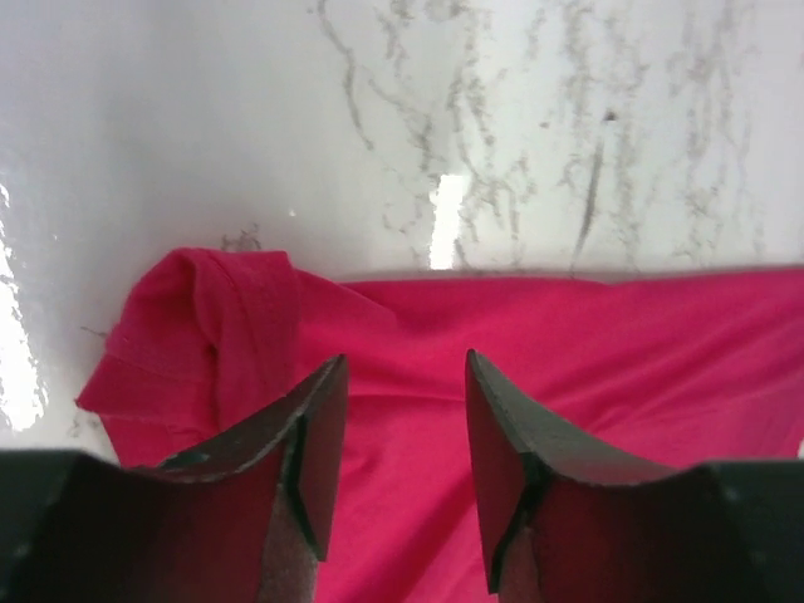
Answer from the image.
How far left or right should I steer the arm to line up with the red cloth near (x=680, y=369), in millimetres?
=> 172 right
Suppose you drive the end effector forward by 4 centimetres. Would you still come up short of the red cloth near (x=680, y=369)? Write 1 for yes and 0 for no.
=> 1
